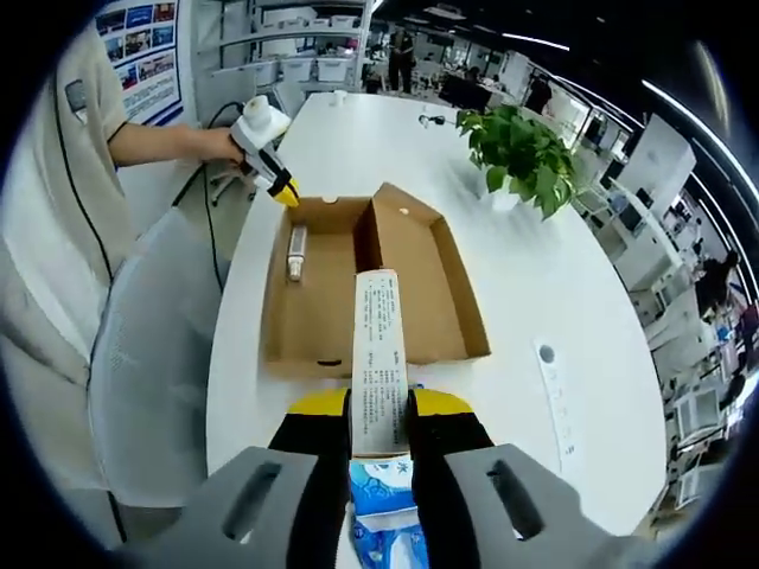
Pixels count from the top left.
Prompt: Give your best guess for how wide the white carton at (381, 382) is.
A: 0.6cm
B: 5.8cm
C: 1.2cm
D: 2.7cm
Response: D

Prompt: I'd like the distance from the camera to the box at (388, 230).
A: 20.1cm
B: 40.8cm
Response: B

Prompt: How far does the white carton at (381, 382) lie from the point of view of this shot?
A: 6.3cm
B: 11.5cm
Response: B

